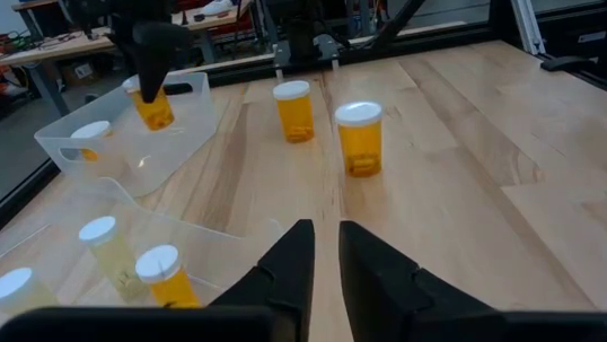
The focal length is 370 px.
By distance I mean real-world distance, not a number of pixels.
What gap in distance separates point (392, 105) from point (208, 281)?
0.355 m

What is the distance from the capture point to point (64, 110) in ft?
9.384

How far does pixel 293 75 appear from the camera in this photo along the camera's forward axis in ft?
2.328

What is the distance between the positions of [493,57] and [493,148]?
30.8 centimetres

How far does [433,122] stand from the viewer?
1.495 ft

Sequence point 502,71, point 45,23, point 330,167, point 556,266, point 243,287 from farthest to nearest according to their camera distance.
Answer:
point 45,23, point 502,71, point 330,167, point 556,266, point 243,287

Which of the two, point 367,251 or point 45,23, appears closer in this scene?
point 367,251

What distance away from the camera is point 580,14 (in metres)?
0.652

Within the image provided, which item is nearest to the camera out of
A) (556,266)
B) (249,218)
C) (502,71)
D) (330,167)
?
(556,266)

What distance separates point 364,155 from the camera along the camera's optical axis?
36.7cm

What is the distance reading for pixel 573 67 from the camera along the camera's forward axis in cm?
52.0

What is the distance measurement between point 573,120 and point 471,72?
19.7 cm

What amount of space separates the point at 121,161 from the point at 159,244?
0.453 feet

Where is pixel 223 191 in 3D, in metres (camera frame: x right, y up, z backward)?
(-0.087, -0.022, -0.396)

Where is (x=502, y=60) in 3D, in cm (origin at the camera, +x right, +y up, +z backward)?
(32.4, 18.0, -59.9)

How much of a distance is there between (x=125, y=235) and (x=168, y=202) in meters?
0.056

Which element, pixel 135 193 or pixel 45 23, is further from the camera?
pixel 45 23

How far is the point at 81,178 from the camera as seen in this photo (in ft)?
1.418

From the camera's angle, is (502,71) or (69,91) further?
(69,91)

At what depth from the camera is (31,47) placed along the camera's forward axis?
248.3 centimetres

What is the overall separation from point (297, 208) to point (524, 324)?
31.7 centimetres

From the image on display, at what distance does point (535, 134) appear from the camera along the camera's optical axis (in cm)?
39.6

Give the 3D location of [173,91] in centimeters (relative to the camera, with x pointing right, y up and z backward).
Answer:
(-21.0, 12.7, -58.5)
